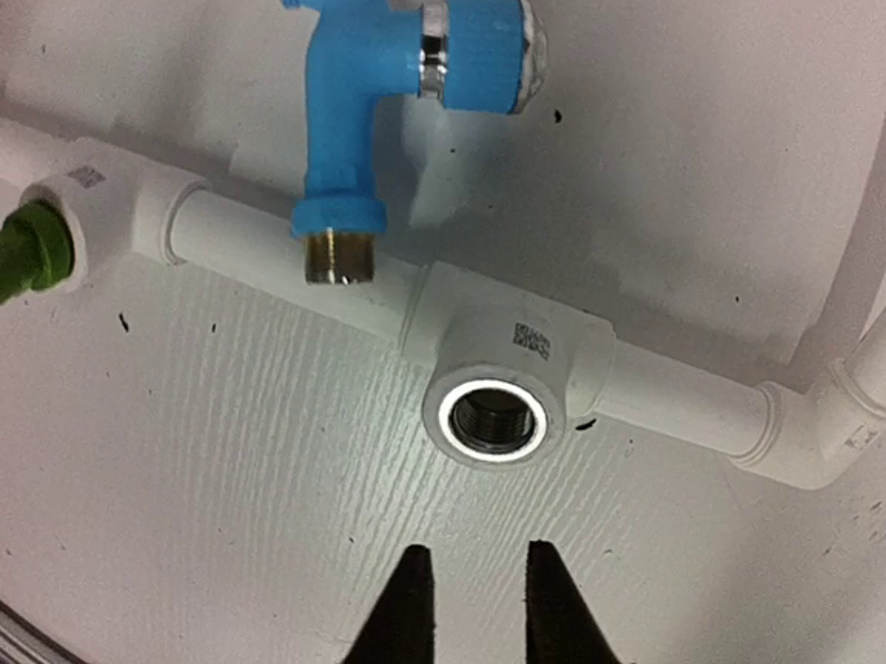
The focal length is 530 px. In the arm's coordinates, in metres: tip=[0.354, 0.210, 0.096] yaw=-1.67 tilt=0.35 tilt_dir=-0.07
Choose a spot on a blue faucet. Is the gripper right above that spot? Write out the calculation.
Blue faucet: at (467, 51)
Going straight down, the gripper lands at: (492, 468)
Offset right in the picture ≈ -0.006 m
Offset up in the picture ≈ 0.114 m
Picture right, in the arm's axes = (cos(yaw), sin(yaw)) = (cos(-1.67), sin(-1.67)) = (-0.099, -0.995)
Picture up, in the arm's axes = (-sin(yaw), cos(yaw)) = (0.995, -0.099)
Move = offset right * picture right + offset up * picture up = -0.006 * (-0.099, -0.995) + 0.114 * (0.995, -0.099) = (0.114, -0.005) m
Target = tip + move = (0.354, 0.210) + (0.114, -0.005) = (0.468, 0.205) m
Distance to move = sqrt(0.114^2 + (-0.005)^2) = 0.114 m
Lined up (within 0.02 m)? 0.114 >= 0.02, so no
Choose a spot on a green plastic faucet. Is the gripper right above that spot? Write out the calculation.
Green plastic faucet: at (36, 239)
Going straight down, the gripper lands at: (492, 468)
Offset right in the picture ≈ -0.132 m
Offset up in the picture ≈ 0.065 m
Picture right, in the arm's axes = (cos(yaw), sin(yaw)) = (cos(-1.67), sin(-1.67)) = (-0.099, -0.995)
Picture up, in the arm's axes = (-sin(yaw), cos(yaw)) = (0.995, -0.099)
Move = offset right * picture right + offset up * picture up = -0.132 * (-0.099, -0.995) + 0.065 * (0.995, -0.099) = (0.078, 0.125) m
Target = tip + move = (0.354, 0.210) + (0.078, 0.125) = (0.432, 0.335) m
Distance to move = sqrt(0.078^2 + 0.125^2) = 0.147 m
Lined up (within 0.02 m)? 0.147 >= 0.02, so no
